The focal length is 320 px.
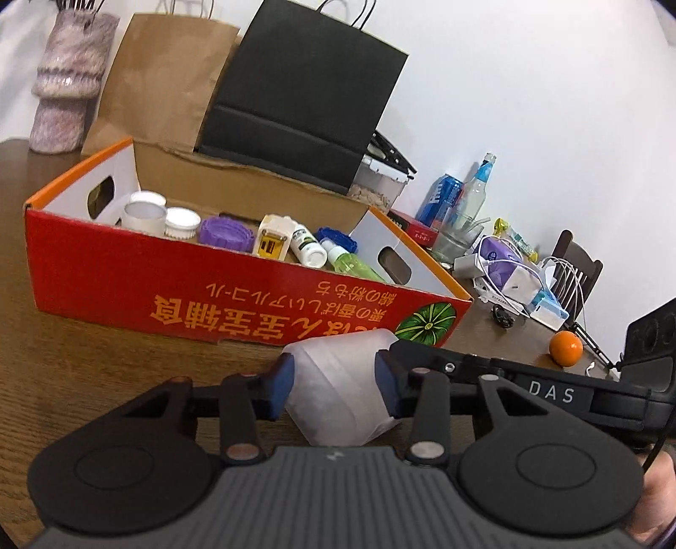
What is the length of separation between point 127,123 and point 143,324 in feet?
1.344

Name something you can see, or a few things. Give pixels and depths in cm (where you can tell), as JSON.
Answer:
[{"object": "white translucent plastic container", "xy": [334, 405], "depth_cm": 13.7}, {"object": "brown paper bag", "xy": [164, 81], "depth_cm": 35.9}, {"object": "vase", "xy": [66, 81]}, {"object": "black paper bag", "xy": [304, 93], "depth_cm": 40.9}, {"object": "chair", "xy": [579, 267], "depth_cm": 93.3}, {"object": "red cardboard box", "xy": [169, 296], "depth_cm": 15.6}]

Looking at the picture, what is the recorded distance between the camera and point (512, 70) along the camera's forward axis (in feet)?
1.824

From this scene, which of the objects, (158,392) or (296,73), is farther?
(296,73)

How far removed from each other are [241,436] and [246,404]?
1.6cm

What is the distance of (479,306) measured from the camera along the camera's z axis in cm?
48.3

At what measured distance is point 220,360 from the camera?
0.180 meters

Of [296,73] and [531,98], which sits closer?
[296,73]

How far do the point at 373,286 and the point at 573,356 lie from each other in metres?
0.436

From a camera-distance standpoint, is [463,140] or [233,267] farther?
[463,140]

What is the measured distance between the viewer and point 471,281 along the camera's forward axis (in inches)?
22.95

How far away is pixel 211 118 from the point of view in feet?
1.272

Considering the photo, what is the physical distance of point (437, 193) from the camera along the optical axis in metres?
0.668

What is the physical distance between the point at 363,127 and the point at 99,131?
442 millimetres

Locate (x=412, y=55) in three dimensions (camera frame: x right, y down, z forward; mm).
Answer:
(151, -457, 501)

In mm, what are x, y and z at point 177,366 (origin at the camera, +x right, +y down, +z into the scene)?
(-92, 48, 161)

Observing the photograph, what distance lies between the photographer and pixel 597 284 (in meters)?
1.093

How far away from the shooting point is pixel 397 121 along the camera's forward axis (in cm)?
58.2
